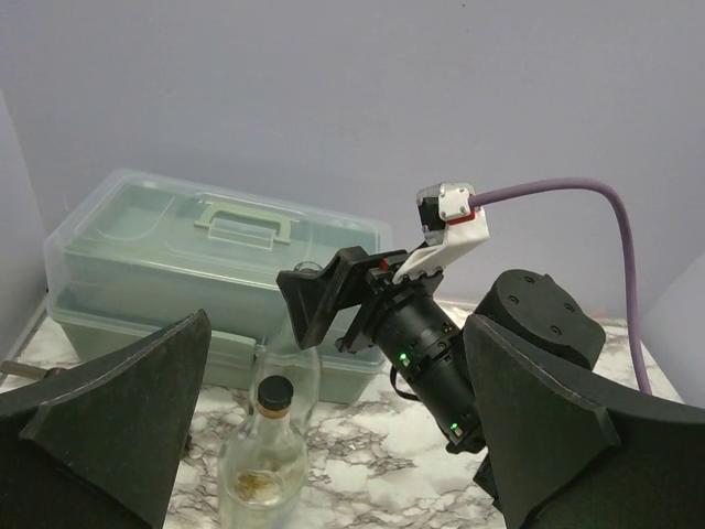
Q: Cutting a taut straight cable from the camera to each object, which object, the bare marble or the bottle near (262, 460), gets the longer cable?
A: the bare marble
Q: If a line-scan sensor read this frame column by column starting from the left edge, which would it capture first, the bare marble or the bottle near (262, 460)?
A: the bottle
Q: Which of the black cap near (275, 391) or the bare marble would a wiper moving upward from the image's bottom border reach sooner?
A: the bare marble
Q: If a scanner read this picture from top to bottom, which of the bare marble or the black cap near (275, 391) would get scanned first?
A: the black cap
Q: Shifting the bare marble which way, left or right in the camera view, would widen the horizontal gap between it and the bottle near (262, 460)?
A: right
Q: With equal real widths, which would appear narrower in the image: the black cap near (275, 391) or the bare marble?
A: the bare marble
